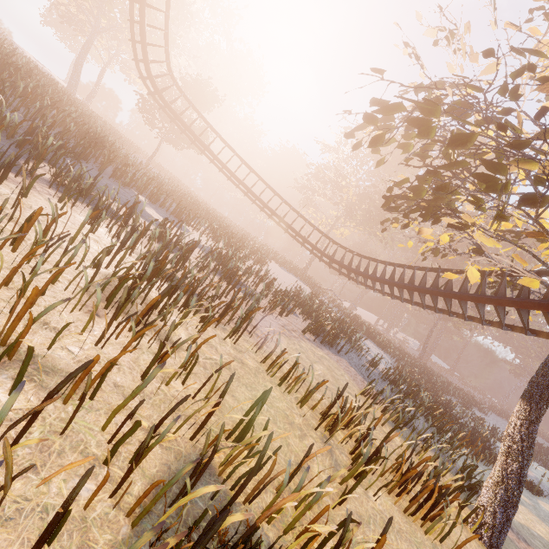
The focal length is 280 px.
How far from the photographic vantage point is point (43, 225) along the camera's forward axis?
6504 millimetres

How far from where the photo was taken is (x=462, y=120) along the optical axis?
592cm

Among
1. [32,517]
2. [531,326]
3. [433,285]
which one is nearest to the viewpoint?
[32,517]

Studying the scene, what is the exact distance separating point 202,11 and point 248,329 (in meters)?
64.2

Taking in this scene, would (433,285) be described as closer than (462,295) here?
No

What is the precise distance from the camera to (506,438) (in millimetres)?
8239

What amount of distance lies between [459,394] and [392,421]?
35.1m

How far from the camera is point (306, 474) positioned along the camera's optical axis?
156 inches

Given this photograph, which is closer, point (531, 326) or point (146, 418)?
point (146, 418)

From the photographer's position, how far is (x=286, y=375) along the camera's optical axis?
7.84 metres

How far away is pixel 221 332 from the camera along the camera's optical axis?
7.97 m

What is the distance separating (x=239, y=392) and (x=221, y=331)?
2332 mm

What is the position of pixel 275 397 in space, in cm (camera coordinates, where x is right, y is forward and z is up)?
(3, 693, -310)

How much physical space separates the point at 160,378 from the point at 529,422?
10130 mm

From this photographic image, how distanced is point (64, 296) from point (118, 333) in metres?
1.24

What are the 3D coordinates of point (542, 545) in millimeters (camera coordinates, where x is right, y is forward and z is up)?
(9965, 10266, -10072)

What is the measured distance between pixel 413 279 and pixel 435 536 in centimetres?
1193

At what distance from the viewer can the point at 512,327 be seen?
10603 mm

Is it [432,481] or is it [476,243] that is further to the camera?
[476,243]

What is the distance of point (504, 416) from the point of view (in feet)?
152

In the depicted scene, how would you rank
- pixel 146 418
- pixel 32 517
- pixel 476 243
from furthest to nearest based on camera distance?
pixel 476 243, pixel 146 418, pixel 32 517

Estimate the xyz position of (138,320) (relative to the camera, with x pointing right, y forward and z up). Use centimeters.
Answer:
(-260, 530, -89)

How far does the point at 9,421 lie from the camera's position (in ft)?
9.57
